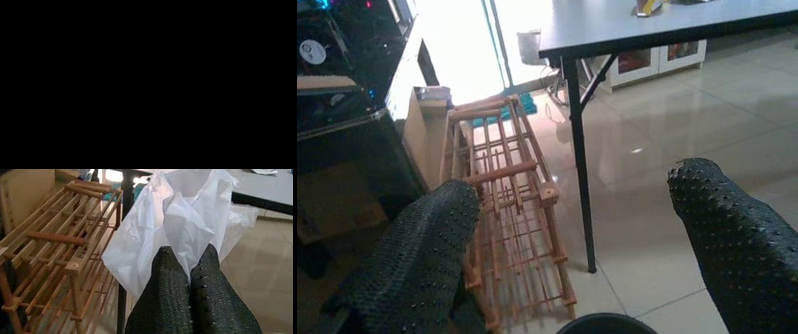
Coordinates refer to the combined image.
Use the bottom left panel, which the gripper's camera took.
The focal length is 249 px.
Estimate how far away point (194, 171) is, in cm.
13.7
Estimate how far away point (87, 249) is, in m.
0.708
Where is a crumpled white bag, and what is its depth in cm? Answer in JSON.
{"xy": [175, 219], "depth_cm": 9.0}
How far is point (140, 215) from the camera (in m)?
0.128
